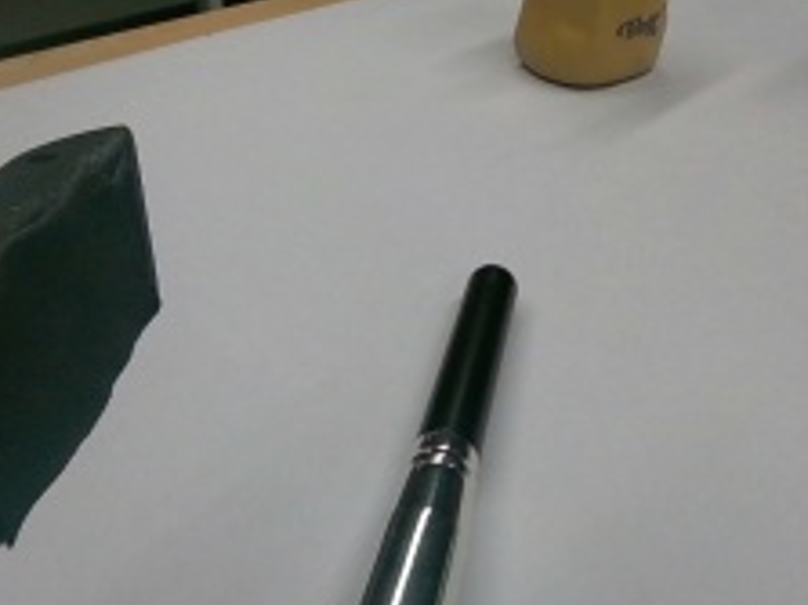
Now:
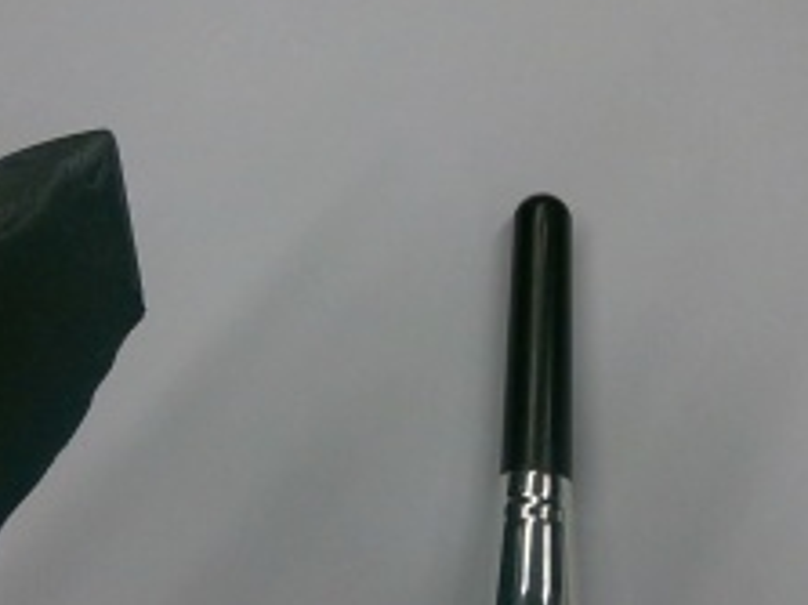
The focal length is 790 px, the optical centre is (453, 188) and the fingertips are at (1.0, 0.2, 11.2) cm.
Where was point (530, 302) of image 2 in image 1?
[472, 326]
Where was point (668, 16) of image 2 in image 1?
[627, 189]
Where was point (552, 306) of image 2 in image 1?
[488, 331]
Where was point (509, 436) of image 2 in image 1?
[430, 414]
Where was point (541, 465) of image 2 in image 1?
[452, 428]
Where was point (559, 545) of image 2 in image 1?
[456, 490]
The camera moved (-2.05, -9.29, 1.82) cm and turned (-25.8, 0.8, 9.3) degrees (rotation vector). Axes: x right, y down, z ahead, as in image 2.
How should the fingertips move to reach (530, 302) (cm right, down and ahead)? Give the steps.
In image 1: (472, 326)
Lens distortion: small
Corrected for the turn = (472, 326) rotated by (25.8, -0.8, -9.3) degrees = (454, -39)
Parallax in y = -39 − 302 = -341 px
Pixels from centre = -39 − 188 = -227 px
Depth = (focal length × move down − pixels from centre × move ahead) / parallax = (790 × (-9.29) − (-227) × 1.82) / (-341) = (-7339.1 − (-413.14)) / (-341) = -6925.96 / (-341) = 20.3 cm
Right of the camera = (x − centre x) × depth / focal length = (530 − 453) × 20.3 / 790 = 2.0 cm
Down from the camera = (y − centre y) × depth / focal length = (302 − 188) × 20.3 / 790 = 2.9 cm
Offset = (right, down, depth) − fingertips = (2.0, 2.9, 20.3) − (1.0, 0.2, 11.2) = (1.0, 2.7, 9.1) cm
Between the fingers? no
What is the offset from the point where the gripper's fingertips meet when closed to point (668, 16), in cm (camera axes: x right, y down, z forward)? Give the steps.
In image 1: (627, 189)
Lens distortion: small
Corrected for the turn = (627, 189) rotated by (25.8, -0.8, -9.3) degrees = (601, -223)
Parallax in y = -223 − 16 = -239 px
Pixels from centre = -223 − 188 = -411 px
Depth = (focal length × move down − pixels from centre × move ahead) / parallax = (790 × (-9.29) − (-411) × 1.82) / (-239) = (-7339.1 − (-748.02)) / (-239) = -6591.08 / (-239) = 27.6 cm
Right of the camera = (x − centre x) × depth / focal length = (668 − 453) × 27.6 / 790 = 7.5 cm
Down from the camera = (y − centre y) × depth / focal length = (16 − 188) × 27.6 / 790 = -6.0 cm
Offset = (right, down, depth) − fingertips = (7.5, -6.0, 27.6) − (1.0, 0.2, 11.2) = (6.5, -6.2, 16.4) cm
Between the fingers? no
